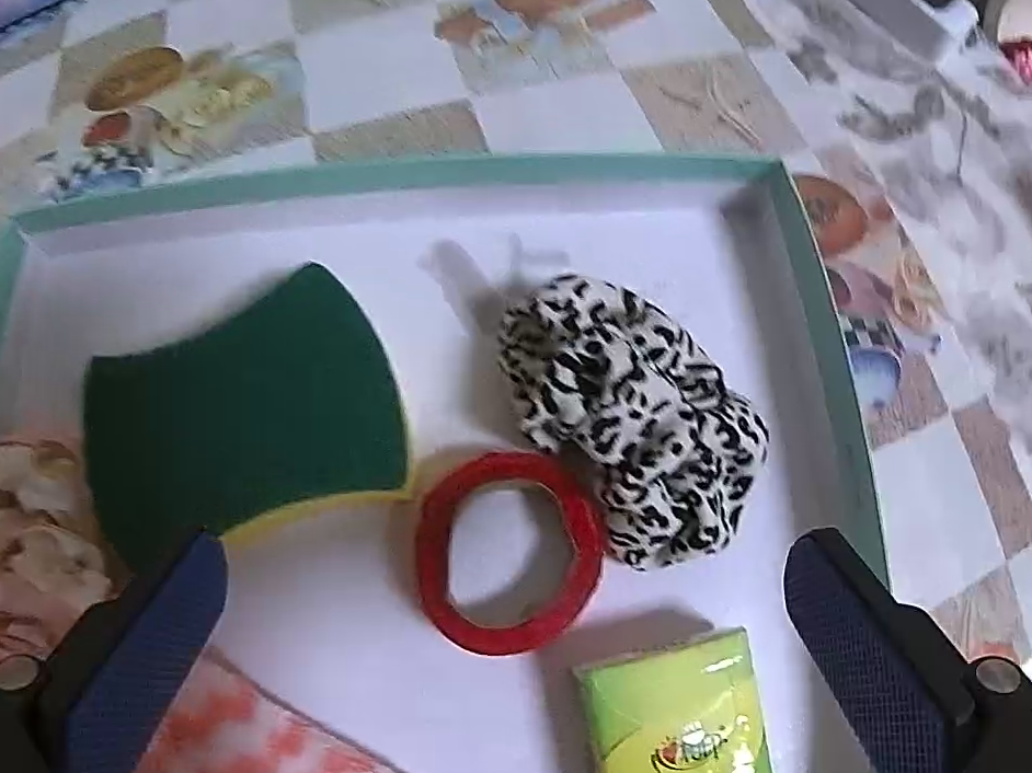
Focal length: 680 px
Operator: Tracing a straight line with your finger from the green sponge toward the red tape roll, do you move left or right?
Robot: Right
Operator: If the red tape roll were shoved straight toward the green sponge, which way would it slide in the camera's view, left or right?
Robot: Left
